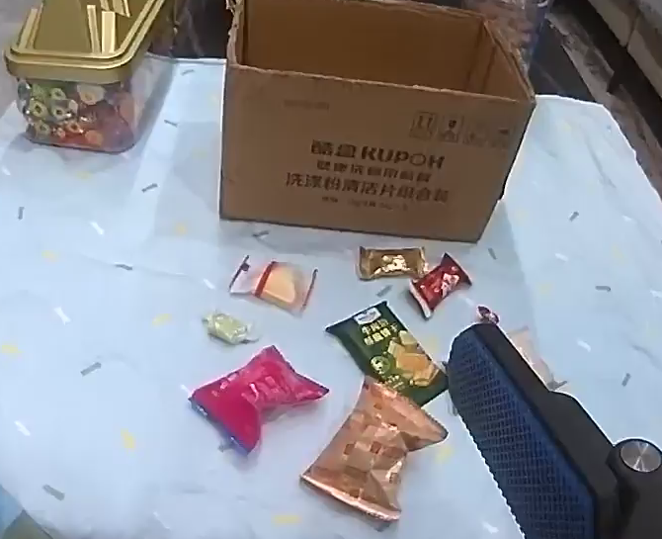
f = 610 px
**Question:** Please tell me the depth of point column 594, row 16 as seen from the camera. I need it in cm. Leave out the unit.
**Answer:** 177.4

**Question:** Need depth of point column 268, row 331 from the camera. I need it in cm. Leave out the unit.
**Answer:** 45.1

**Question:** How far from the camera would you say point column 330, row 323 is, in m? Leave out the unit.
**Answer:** 0.465

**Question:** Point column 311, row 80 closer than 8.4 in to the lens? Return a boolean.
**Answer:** false

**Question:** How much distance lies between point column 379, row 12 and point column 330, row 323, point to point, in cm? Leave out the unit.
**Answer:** 27.9

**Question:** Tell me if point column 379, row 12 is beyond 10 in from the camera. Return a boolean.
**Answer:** true

